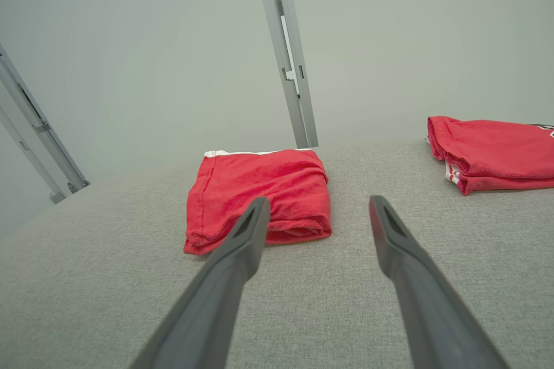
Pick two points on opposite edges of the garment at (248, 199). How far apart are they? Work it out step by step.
Actual span ≈ 16.4 cm
Edges: (187, 203), (329, 195)
Span in pixels = √((329 − 187)² + (203 − 195)²) = 142 px
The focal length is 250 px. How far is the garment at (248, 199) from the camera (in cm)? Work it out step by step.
Depth = focal length × actual span ÷ span in pixels = 250 × 16.4 ÷ 142 = 28.9 cm
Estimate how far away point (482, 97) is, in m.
0.705
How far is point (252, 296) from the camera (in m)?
0.236
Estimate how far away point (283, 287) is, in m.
0.236
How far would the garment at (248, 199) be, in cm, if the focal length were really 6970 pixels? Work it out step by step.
Depth = focal length × actual span ÷ span in pixels = 6970 × 16.4 ÷ 142 = 805.0 cm
